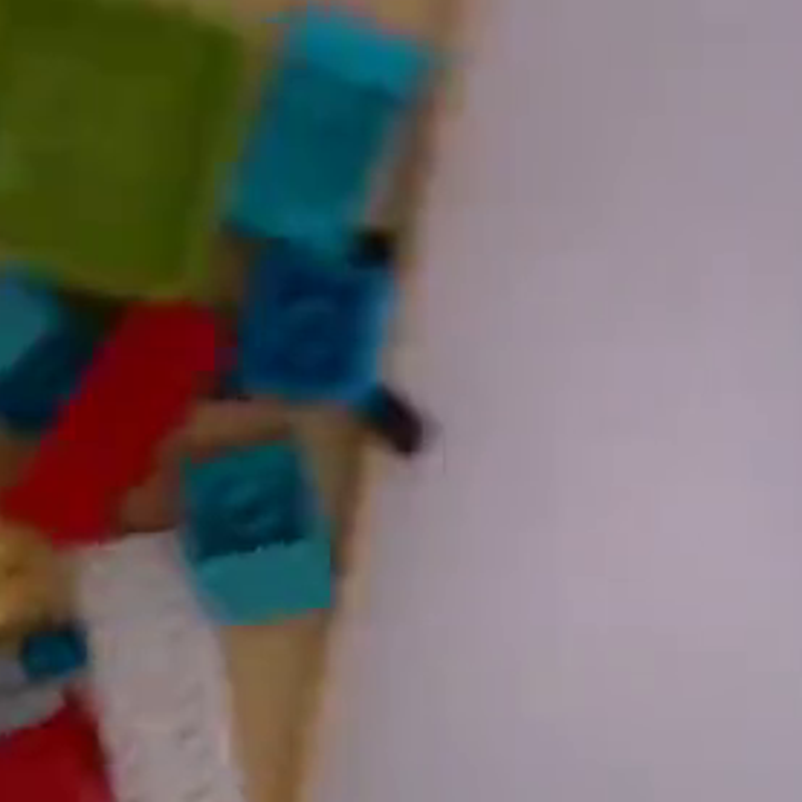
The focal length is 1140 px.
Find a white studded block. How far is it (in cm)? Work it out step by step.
Location: (160, 664)
Opposite edges: (101, 731), (229, 710)
Apparent size = sqrt((229 - 101)^2 + (731 - 710)^2) = 130 px
True size: about 3.3 cm
Distance from the camera = focal length * true size / apparent size = 1140 * 3.3 / 130 = 28.9 cm
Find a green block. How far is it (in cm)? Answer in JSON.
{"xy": [94, 131], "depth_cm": 26.2}
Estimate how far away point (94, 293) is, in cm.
27.3
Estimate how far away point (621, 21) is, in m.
0.294
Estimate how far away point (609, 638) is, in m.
0.301
